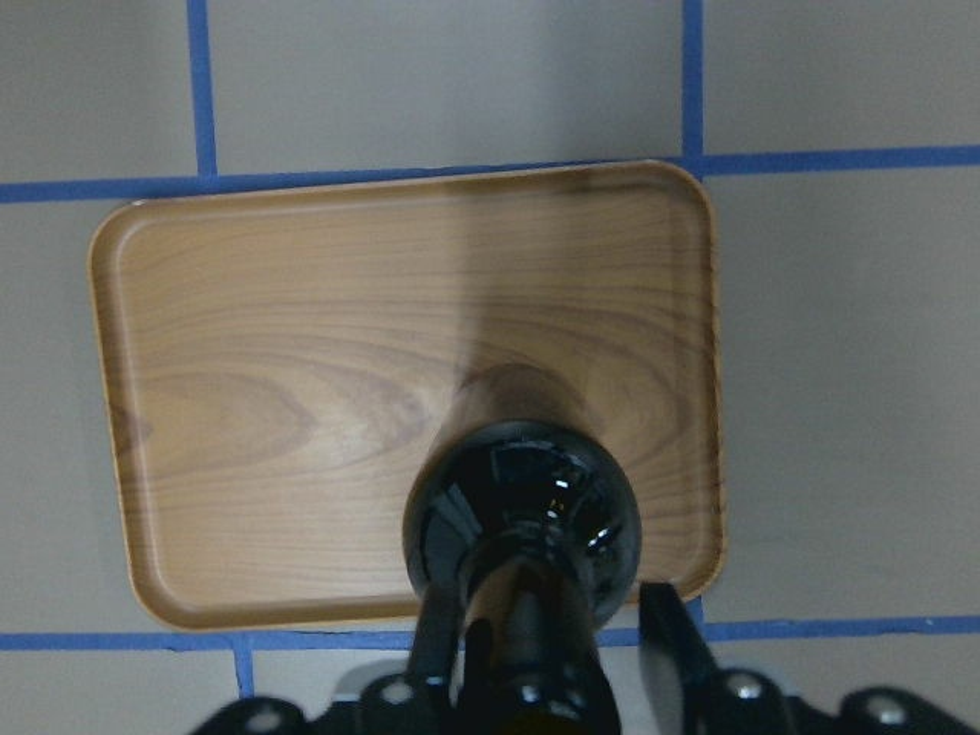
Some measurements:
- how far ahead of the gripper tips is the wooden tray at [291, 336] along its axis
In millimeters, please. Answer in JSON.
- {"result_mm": 210}
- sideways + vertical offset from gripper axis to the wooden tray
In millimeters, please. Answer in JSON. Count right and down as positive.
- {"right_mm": -117, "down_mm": -53}
